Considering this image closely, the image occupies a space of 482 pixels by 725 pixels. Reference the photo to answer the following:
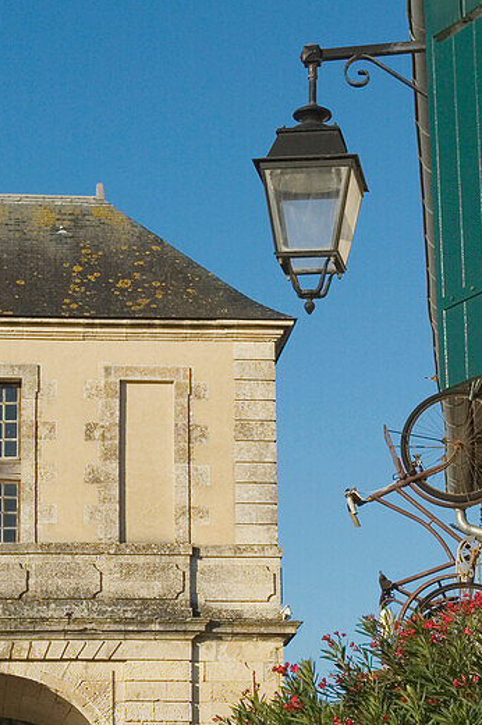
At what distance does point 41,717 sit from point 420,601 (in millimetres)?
8515

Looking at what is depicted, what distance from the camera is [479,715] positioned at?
24.9 feet

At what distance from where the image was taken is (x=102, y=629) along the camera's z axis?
1758cm

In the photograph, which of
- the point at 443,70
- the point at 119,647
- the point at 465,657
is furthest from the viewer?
the point at 119,647

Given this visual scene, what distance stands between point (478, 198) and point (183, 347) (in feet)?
44.4

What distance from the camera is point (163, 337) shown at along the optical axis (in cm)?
1910

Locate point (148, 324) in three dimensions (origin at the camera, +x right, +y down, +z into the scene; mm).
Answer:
(-1033, -418, 19065)

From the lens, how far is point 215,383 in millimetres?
19013

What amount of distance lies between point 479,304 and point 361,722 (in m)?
2.97

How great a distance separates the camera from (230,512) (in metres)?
18.5

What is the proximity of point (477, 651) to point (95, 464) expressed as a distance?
1072 cm

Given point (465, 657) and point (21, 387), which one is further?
point (21, 387)

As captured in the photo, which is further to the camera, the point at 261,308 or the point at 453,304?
the point at 261,308

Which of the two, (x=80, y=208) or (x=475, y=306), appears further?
(x=80, y=208)

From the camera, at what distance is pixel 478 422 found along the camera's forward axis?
443 inches

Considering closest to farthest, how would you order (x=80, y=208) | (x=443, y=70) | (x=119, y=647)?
(x=443, y=70), (x=119, y=647), (x=80, y=208)

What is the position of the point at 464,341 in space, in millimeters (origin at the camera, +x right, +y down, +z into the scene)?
(726, -67, 5594)

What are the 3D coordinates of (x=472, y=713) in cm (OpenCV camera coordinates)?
(103, 156, 758)

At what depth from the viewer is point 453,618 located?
8.55 m

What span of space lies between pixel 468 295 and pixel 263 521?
1297 centimetres

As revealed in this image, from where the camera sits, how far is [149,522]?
60.5 feet

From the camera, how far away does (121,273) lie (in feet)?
65.7

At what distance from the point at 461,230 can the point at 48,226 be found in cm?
1551
